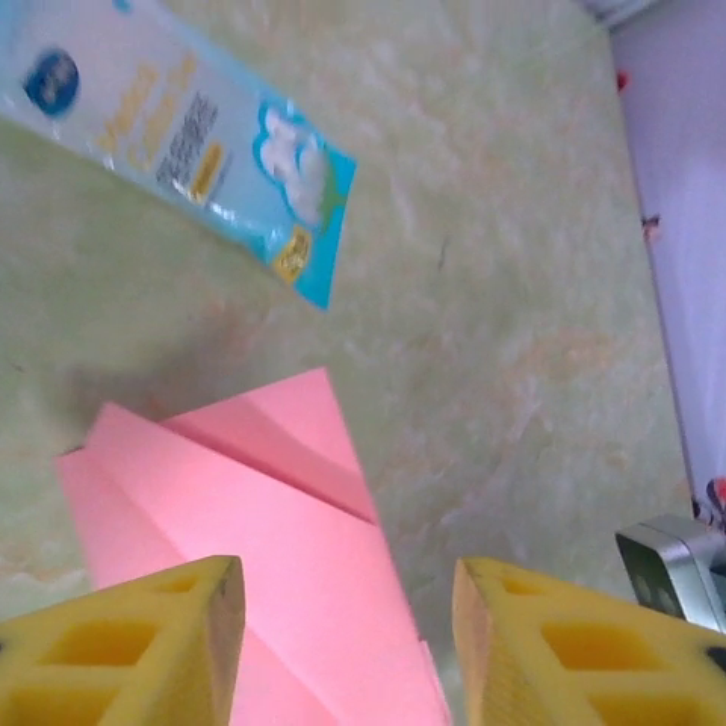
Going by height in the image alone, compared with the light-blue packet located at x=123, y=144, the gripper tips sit lower.
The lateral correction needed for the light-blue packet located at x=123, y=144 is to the left.
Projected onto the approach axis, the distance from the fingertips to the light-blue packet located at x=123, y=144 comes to 15 centimetres.
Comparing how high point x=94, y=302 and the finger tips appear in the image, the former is higher.
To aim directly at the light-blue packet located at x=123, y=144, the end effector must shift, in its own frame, up.
